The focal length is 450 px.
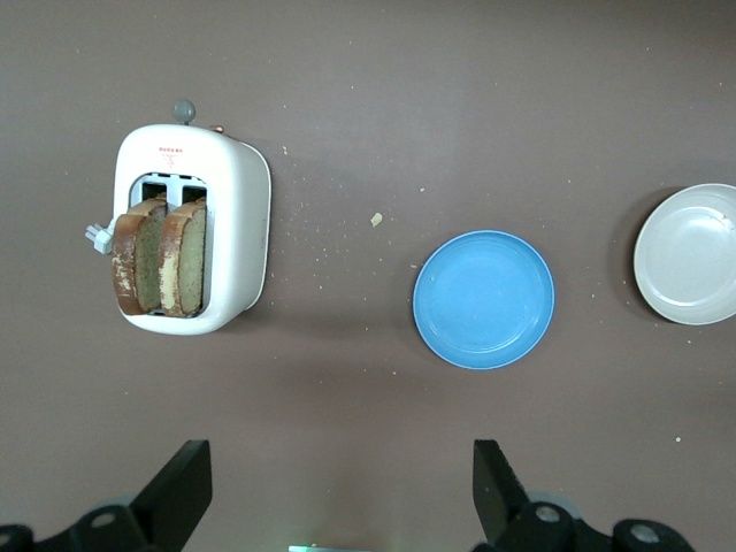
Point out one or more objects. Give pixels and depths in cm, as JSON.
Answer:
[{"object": "blue plate", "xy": [483, 299], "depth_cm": 63.8}, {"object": "white toaster", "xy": [247, 230], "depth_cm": 50.6}]

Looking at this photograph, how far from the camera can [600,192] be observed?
62.1cm

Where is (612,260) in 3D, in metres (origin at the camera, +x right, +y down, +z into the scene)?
(0.346, -0.030, 0.637)

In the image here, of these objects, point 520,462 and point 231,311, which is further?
point 520,462

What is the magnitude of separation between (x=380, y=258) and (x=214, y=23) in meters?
0.377

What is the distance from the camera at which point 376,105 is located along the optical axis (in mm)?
597

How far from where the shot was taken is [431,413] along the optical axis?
0.672 m

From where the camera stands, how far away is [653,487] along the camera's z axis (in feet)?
2.287

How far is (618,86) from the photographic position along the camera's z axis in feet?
1.962

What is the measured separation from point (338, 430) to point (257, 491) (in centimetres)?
16.4

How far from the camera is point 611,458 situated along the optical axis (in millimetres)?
688

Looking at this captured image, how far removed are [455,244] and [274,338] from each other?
0.293 meters

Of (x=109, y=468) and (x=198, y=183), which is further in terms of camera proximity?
(x=109, y=468)

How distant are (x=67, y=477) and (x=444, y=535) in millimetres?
595

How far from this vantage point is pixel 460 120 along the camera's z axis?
602 mm

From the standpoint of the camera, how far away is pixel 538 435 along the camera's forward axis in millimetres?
680

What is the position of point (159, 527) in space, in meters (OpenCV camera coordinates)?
(-0.055, 0.064, 0.115)

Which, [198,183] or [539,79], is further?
[539,79]
